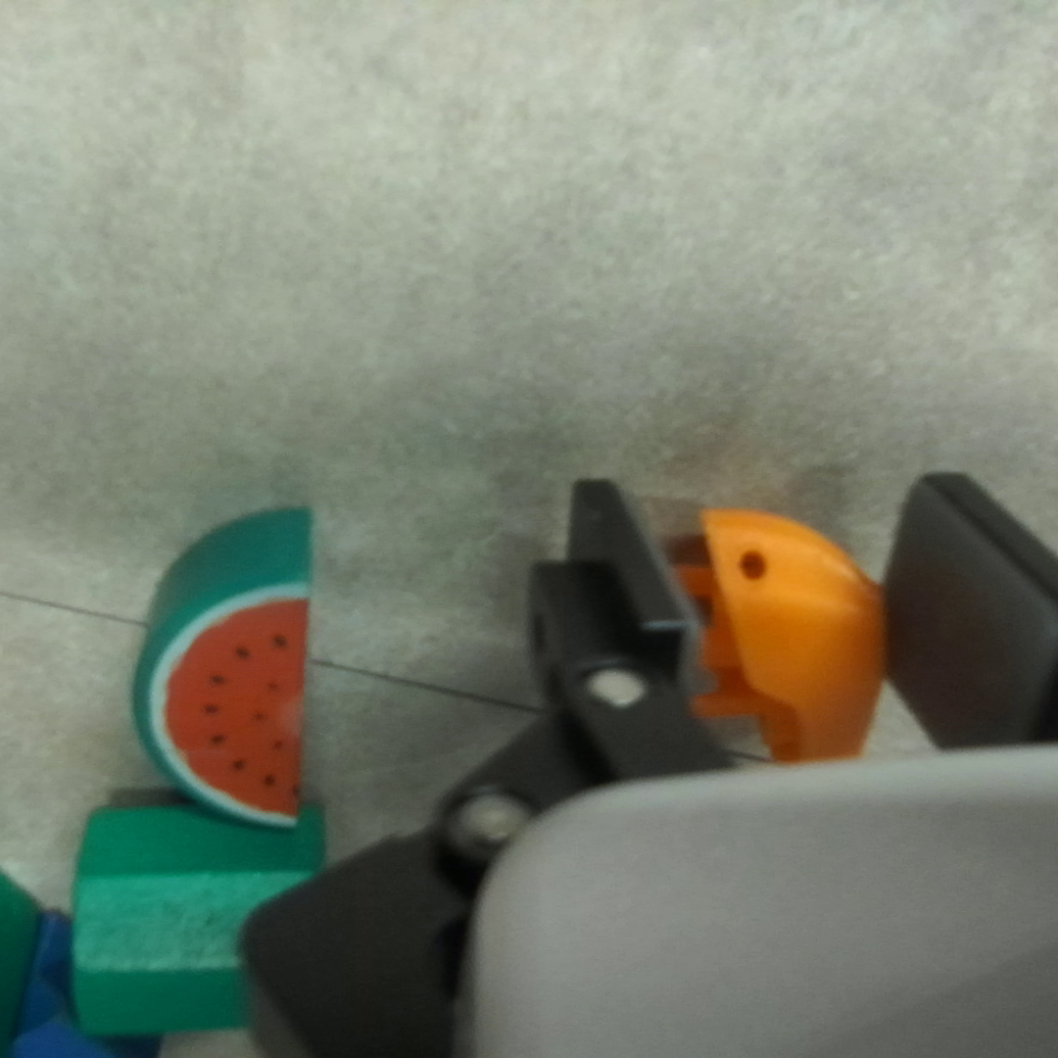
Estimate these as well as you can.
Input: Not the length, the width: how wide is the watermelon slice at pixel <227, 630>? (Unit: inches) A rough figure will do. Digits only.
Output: 1
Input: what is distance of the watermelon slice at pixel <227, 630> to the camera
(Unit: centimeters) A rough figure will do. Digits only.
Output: 15
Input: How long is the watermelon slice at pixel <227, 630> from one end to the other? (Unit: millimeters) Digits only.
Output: 45
